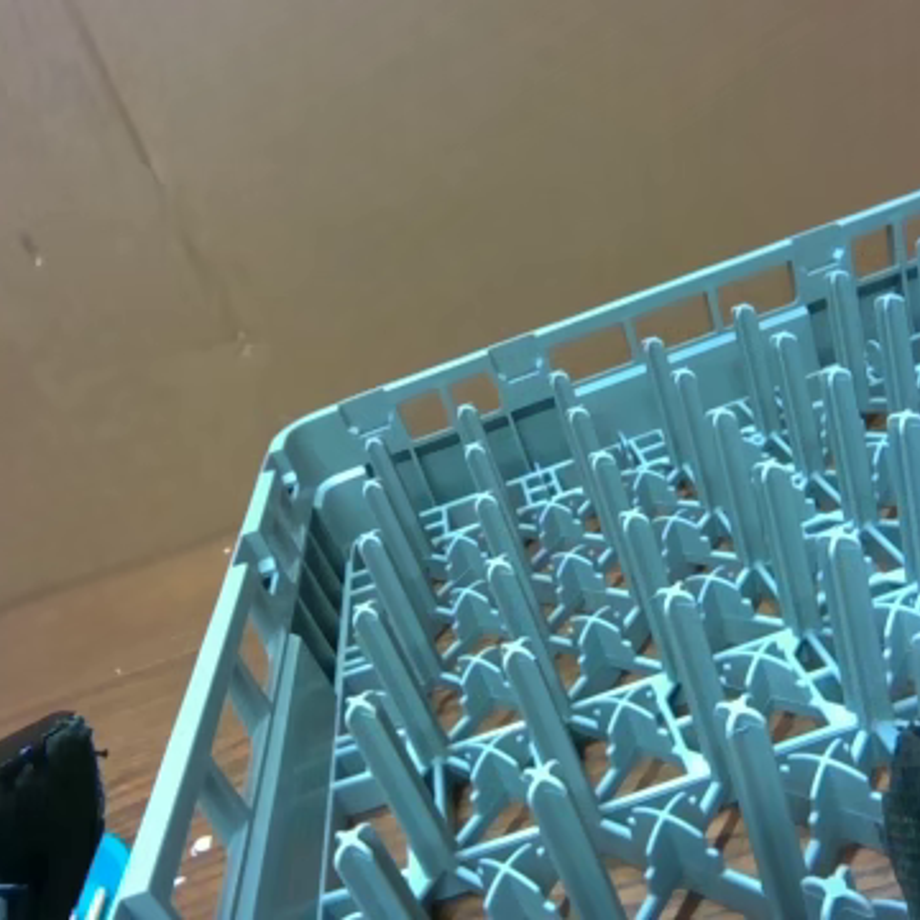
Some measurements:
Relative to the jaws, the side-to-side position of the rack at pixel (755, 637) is 11.1 cm right.
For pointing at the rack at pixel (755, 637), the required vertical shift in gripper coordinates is down.
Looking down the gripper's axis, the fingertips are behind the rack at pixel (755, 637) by 21.7 cm.
